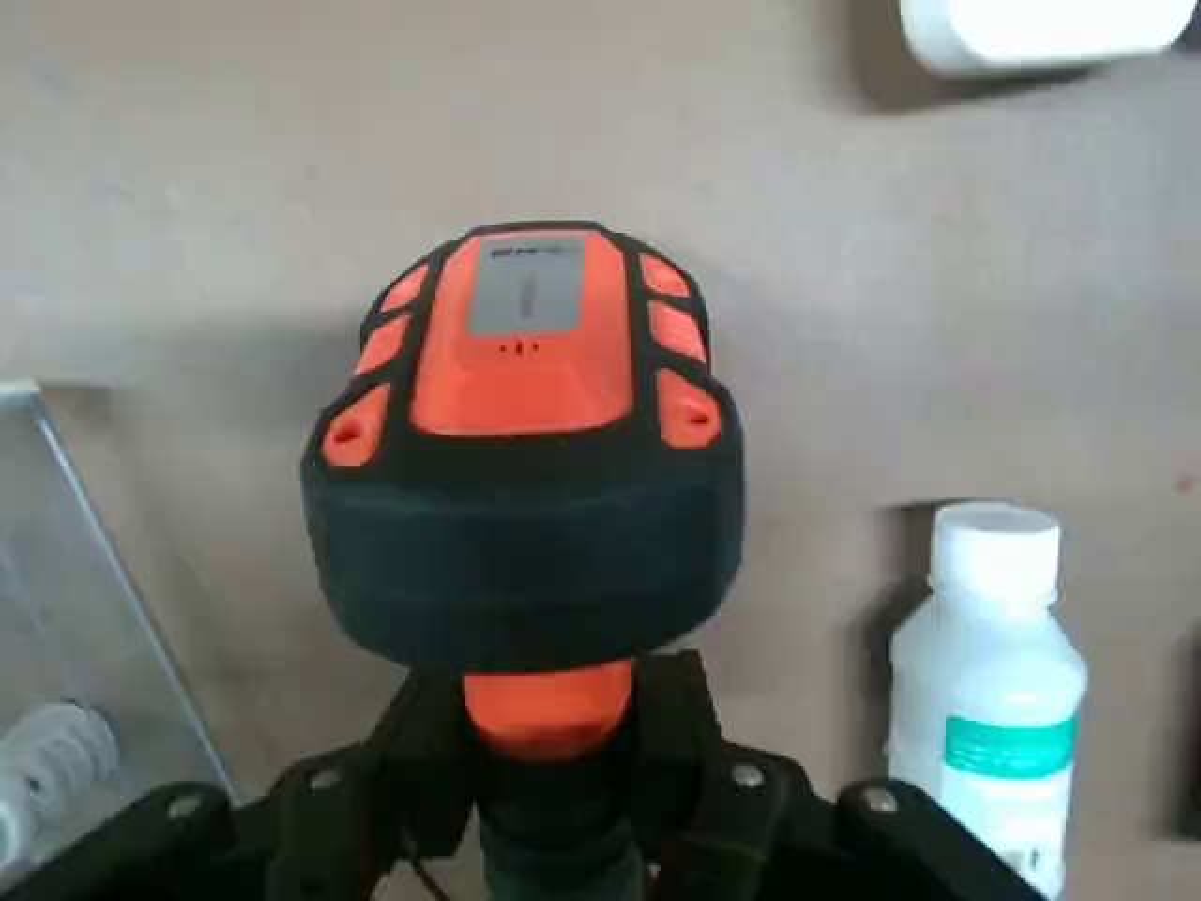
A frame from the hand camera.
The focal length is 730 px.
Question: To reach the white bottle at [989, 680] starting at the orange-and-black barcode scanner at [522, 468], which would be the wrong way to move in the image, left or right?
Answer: left

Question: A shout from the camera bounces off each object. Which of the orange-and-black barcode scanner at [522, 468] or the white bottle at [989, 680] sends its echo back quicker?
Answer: the orange-and-black barcode scanner

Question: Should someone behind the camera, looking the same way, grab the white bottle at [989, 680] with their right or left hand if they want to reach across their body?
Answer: left

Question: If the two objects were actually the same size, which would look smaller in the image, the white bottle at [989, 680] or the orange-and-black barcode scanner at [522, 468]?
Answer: the white bottle

